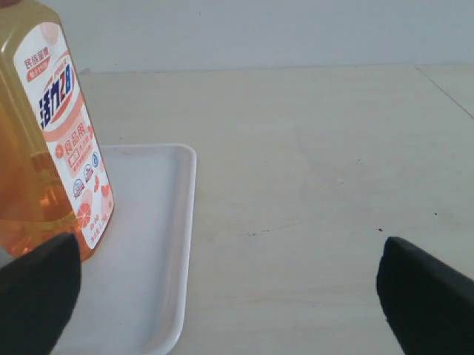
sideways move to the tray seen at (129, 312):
0.077 m left.
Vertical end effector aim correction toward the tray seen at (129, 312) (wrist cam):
Down.
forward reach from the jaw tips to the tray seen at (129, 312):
0.116 m.
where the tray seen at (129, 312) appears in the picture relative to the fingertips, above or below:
Below.
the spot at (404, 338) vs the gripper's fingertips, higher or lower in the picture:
Lower.
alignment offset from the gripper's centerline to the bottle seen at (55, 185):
0.126 m left, 0.035 m down.
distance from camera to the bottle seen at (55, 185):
0.261 m.
